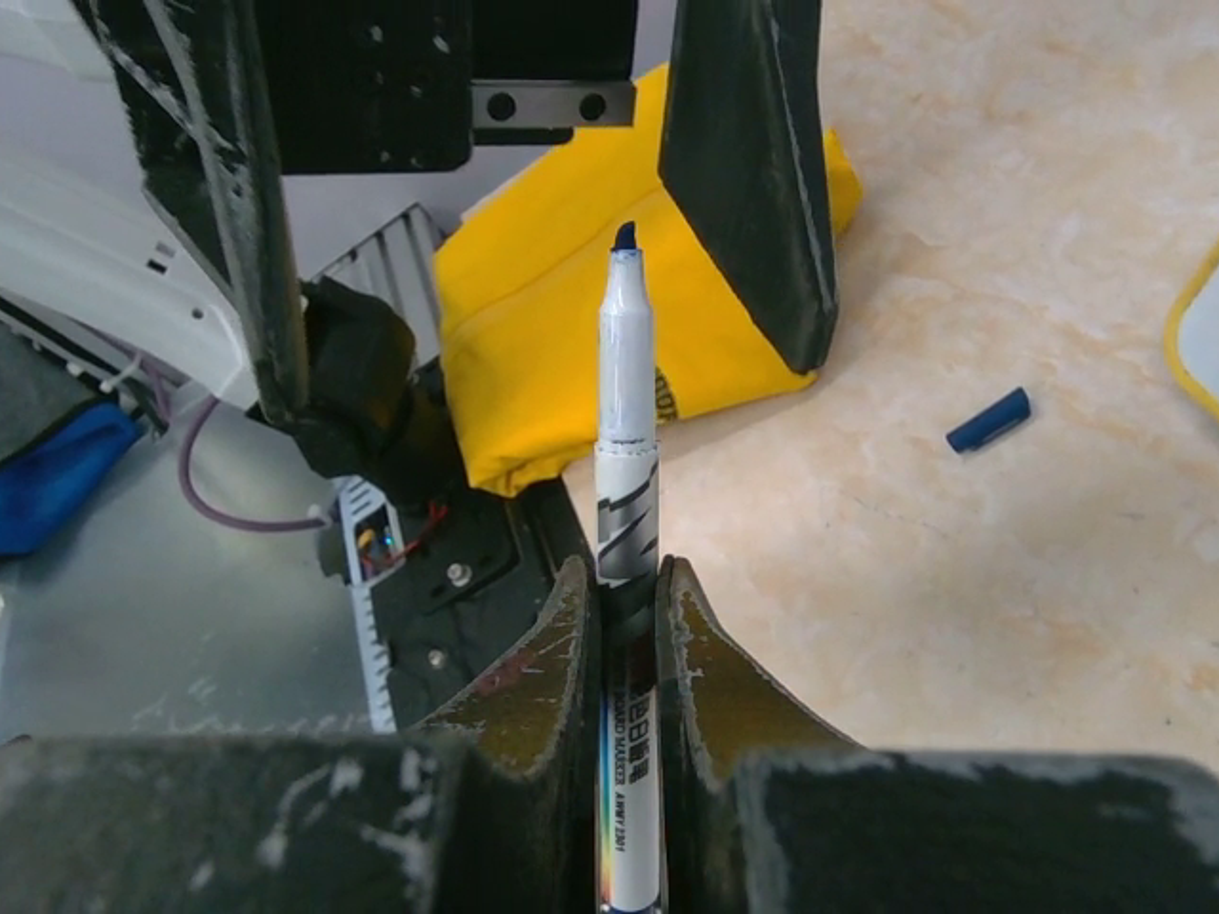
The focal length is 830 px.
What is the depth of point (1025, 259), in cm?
43.3
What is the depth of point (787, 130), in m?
0.129
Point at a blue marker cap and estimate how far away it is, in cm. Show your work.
Pixel: (987, 419)
Endpoints: (952, 450), (1030, 398)
Span in pixels = sqrt((1030 - 952)^2 + (450 - 398)^2) = 94 px
True span ≈ 4.3 cm
Distance = focal length * true span / span in pixels = 830 * 4.3 / 94 = 38.0 cm
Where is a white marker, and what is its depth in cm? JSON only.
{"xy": [625, 438], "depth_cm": 12.3}
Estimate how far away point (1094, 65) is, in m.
0.476
